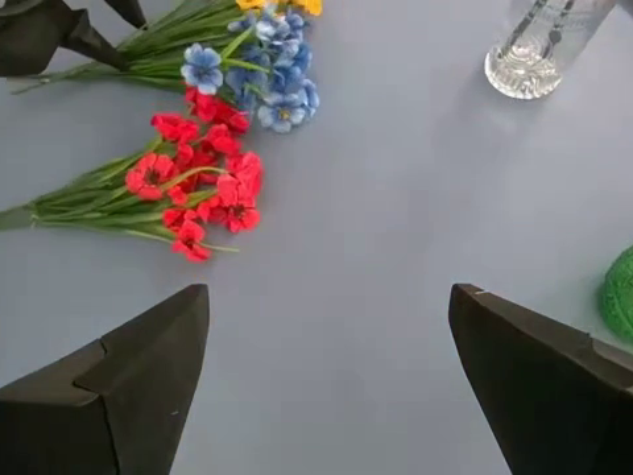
Estimate how far from the lens pixel [507, 42] is. (Unit: cm)
=> The camera is 33.8 centimetres from pixel [507, 42].
Quick one: depth of pixel [587, 50]? (Unit: cm)
=> 37.7 centimetres, roughly.
Which would the camera see as farther away: pixel [232, 118] or pixel [471, 420]?
=> Looks like pixel [232, 118].
Check whether pixel [554, 407] lies at a greater depth than pixel [16, 283]. Return a boolean.
=> False
Looking at this photo, what's the depth of pixel [284, 136]? (Unit: cm)
=> 36.0 centimetres or so.
What distance is there between pixel [587, 50] and pixel [16, 283]? (Unit: cm)
=> Around 51.3 centimetres.
